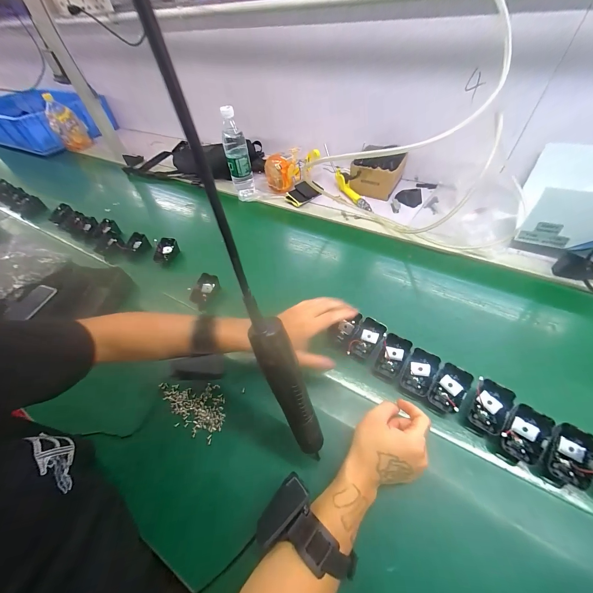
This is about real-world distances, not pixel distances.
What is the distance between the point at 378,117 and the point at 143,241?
32.29 inches

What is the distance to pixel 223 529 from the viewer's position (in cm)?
32.3

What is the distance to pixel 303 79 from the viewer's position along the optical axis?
860 mm

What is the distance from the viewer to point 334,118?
951 mm

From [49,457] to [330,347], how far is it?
0.382m

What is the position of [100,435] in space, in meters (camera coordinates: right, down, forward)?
(-0.302, 0.215, 0.397)

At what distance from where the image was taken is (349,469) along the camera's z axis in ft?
1.015

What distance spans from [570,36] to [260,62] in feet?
2.616

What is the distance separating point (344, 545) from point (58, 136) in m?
1.615

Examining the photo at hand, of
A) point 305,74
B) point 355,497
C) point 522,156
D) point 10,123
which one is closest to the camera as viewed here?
point 355,497

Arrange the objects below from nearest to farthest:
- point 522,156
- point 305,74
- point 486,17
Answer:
point 486,17 < point 522,156 < point 305,74

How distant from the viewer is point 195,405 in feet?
1.391

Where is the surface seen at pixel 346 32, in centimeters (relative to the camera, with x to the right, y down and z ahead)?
(12.2, -64.6, 63.0)

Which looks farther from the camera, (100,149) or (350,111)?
(100,149)

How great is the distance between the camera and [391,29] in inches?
22.88

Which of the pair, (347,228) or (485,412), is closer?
(485,412)

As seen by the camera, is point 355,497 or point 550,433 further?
point 550,433

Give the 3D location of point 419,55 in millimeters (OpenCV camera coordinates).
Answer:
(290, -568, 606)

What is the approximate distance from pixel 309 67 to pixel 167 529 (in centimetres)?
113.7

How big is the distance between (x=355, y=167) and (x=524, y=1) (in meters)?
0.386

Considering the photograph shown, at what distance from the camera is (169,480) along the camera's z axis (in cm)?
36.8

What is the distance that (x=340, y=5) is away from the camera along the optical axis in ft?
1.970

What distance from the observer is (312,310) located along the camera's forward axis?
15.67 inches
